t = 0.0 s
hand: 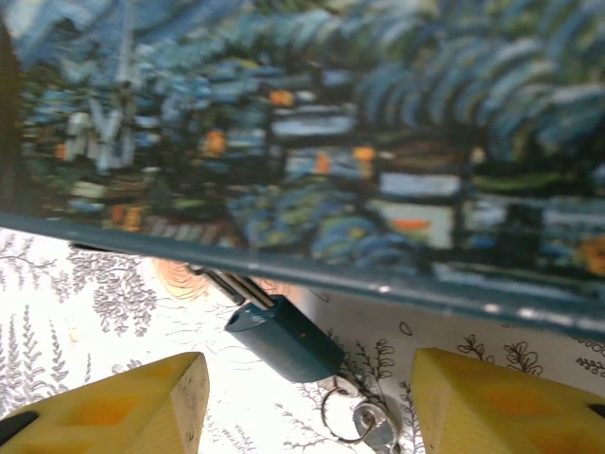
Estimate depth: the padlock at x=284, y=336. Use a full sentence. The z-distance from the camera to the padlock at x=284, y=336 is 9.8cm.
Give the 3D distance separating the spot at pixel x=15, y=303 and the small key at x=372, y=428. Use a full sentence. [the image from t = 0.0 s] The real-world distance between the spot at pixel x=15, y=303 and the small key at x=372, y=428 is approximately 23.4cm.
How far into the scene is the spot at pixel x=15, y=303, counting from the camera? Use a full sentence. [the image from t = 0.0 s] Along the camera's viewing axis, the spot at pixel x=15, y=303 is 22.7cm out.
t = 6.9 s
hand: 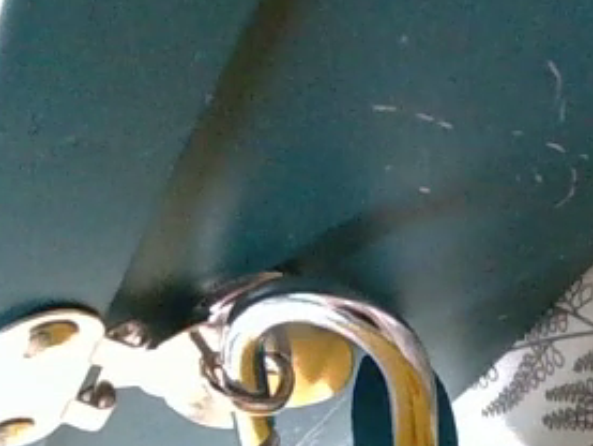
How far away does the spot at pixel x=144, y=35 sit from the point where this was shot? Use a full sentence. As far as I can tell, the spot at pixel x=144, y=35 is 5.4cm from the camera.
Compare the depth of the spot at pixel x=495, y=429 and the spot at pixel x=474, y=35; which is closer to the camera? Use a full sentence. Between the spot at pixel x=474, y=35 and the spot at pixel x=495, y=429, the nearer to the camera turns out to be the spot at pixel x=474, y=35.
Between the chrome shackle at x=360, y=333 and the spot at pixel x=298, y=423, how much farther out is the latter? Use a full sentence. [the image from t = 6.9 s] Compared with the chrome shackle at x=360, y=333, the spot at pixel x=298, y=423 is farther from the lens by 3.4cm.
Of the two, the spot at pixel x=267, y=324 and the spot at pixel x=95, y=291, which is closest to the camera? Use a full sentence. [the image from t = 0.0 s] The nearer to the camera, of the spot at pixel x=267, y=324 and the spot at pixel x=95, y=291, is the spot at pixel x=267, y=324.
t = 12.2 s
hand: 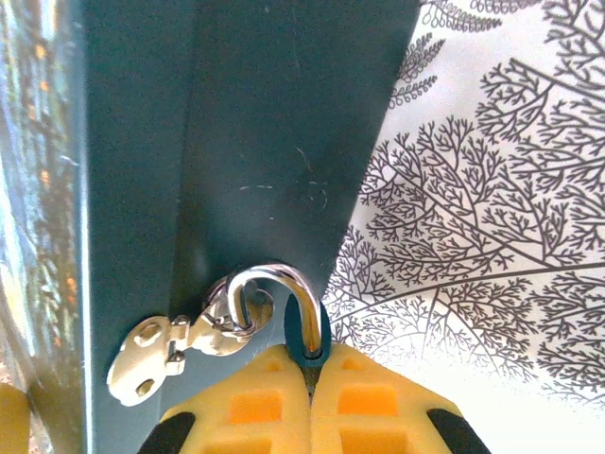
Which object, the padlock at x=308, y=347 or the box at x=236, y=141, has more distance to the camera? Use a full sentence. Of the padlock at x=308, y=347 and the box at x=236, y=141, the more remote from the camera is the padlock.
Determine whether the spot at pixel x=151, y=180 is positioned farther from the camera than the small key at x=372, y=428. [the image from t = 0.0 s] no
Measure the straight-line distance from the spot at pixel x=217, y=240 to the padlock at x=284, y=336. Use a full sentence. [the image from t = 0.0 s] A straight line from the spot at pixel x=217, y=240 to the padlock at x=284, y=336 would be 6.3cm long.
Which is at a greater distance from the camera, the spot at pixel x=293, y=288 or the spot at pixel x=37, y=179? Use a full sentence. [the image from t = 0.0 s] Ranking the spot at pixel x=293, y=288 and the spot at pixel x=37, y=179 by depth, the farther comes out as the spot at pixel x=293, y=288.
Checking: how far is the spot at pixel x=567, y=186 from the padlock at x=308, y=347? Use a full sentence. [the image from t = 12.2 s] From the spot at pixel x=567, y=186 to the padlock at x=308, y=347 it is 6.4cm.
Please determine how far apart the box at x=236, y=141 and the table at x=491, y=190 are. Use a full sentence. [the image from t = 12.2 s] The vector from the box at x=236, y=141 to the table at x=491, y=190 has a length of 5.9cm.
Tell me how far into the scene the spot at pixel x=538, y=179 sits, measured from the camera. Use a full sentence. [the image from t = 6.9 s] Looking through the camera, the spot at pixel x=538, y=179 is about 8.2cm away.
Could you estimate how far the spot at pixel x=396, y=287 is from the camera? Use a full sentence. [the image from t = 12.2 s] The camera's distance to the spot at pixel x=396, y=287 comes out to 10.5cm.
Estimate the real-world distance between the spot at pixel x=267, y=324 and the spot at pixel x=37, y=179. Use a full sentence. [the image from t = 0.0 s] As the crow flies, the spot at pixel x=267, y=324 to the spot at pixel x=37, y=179 is 6.0cm.
